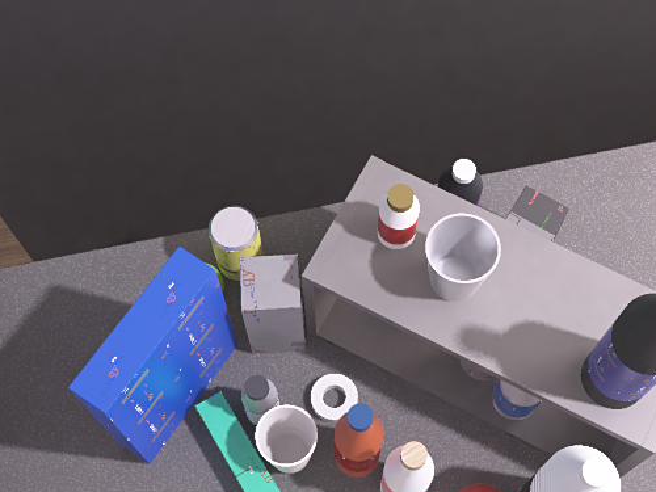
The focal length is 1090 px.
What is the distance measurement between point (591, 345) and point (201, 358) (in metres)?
0.484

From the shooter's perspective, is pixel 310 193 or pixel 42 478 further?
pixel 310 193

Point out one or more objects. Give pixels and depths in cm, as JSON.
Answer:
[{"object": "bottle", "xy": [259, 398], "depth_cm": 134.1}, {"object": "cup", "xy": [461, 255], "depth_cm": 129.8}]

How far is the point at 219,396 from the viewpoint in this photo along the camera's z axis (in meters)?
1.435

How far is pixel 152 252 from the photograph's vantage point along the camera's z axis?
1.560 meters

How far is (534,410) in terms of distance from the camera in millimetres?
1432

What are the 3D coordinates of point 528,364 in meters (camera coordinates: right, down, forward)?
(0.233, 0.137, 1.257)

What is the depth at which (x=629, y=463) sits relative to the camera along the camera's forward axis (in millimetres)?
1298

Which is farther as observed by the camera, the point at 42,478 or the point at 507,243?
the point at 42,478

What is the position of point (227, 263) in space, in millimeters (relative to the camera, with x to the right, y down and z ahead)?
(-136, 23, 1478)

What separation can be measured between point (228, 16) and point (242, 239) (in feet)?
1.071

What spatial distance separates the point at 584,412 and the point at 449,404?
0.883 feet

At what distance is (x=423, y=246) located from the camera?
4.308 ft

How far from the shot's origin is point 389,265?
1304 mm

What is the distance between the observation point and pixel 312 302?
137.2cm

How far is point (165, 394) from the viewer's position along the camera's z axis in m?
1.332

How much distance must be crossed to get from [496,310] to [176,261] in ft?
1.242
